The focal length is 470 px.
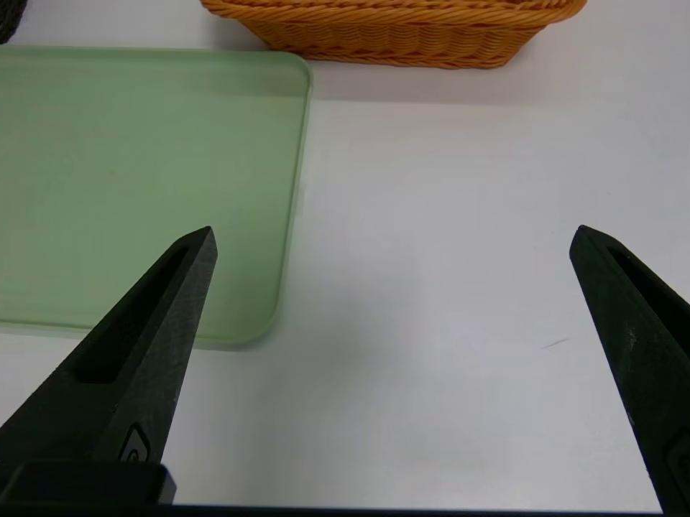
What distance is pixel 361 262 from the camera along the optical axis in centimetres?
36.1

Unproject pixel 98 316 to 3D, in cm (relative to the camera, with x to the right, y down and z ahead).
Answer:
(-18.9, 4.4, 35.8)

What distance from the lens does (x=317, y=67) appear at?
43.6 cm

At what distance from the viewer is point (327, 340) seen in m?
0.340

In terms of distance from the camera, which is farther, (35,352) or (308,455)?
(35,352)

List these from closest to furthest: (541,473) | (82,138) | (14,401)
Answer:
(541,473) < (14,401) < (82,138)

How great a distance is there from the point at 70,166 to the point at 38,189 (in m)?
0.032

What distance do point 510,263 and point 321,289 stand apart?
0.476 feet

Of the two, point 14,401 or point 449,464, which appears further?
point 14,401

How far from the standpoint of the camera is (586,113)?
40.0cm

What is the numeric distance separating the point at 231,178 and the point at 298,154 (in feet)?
0.199

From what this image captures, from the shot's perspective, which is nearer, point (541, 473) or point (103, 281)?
point (541, 473)

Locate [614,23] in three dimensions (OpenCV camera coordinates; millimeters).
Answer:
(255, -223, 436)

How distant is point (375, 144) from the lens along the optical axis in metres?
0.401

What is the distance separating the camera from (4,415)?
13.20 inches

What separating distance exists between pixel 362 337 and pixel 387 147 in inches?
6.49

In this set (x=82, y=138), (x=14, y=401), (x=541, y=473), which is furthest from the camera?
(x=82, y=138)

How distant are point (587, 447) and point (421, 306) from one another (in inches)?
5.65

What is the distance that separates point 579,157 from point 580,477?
246mm

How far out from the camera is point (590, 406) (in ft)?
1.024

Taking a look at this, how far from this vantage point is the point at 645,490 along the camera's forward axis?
29.1 cm

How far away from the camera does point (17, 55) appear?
0.458 meters

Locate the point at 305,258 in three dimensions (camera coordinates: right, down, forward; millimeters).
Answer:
(-31, 0, 365)
